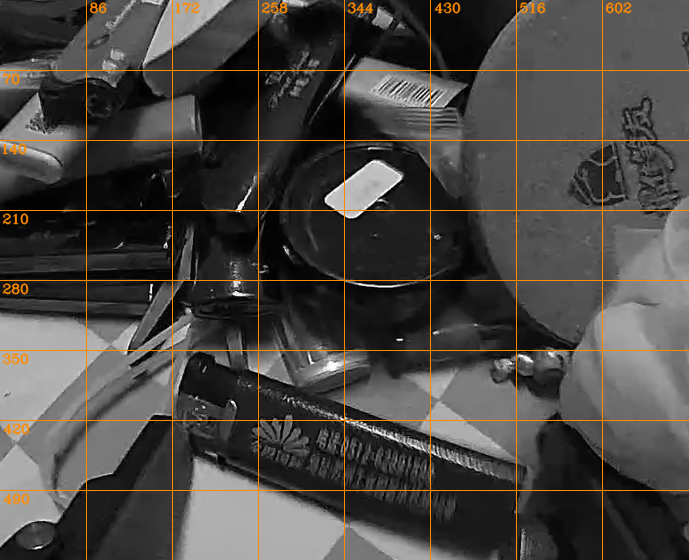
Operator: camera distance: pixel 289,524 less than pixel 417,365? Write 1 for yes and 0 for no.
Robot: 1
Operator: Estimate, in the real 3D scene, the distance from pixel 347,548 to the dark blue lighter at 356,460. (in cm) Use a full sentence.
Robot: The 3D distance between pixel 347,548 and the dark blue lighter at 356,460 comes to 2.2cm.
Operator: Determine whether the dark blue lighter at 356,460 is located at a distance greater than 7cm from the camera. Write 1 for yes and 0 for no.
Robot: 1
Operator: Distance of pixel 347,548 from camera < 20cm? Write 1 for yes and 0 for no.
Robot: 1
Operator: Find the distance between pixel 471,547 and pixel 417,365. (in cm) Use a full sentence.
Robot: The actual distance between pixel 471,547 and pixel 417,365 is close to 4.7cm.
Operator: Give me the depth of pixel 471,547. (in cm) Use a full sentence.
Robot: The distance between the lens and pixel 471,547 is 10.6cm.
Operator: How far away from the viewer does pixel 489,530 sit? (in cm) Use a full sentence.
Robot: Pixel 489,530 has a depth from the camera of 10.3cm.
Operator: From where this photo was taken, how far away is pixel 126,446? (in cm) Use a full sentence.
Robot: The depth of pixel 126,446 is 12.2cm.
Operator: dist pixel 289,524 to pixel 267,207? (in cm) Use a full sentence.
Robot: Between pixel 289,524 and pixel 267,207, the distance is 7.3cm.
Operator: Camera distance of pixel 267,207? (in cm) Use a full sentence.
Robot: The depth at pixel 267,207 is 12.8cm.
